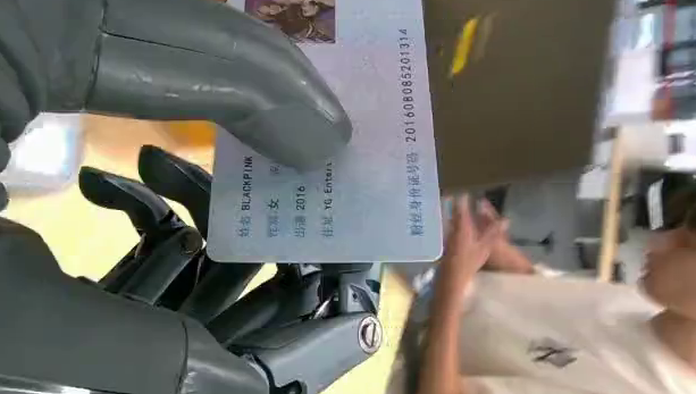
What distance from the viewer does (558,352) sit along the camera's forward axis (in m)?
0.766

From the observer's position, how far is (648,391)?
70.1cm

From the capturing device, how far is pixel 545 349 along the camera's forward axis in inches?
30.50

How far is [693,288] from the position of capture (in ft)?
2.281

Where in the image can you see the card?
(359, 130)

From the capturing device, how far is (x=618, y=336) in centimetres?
75.9
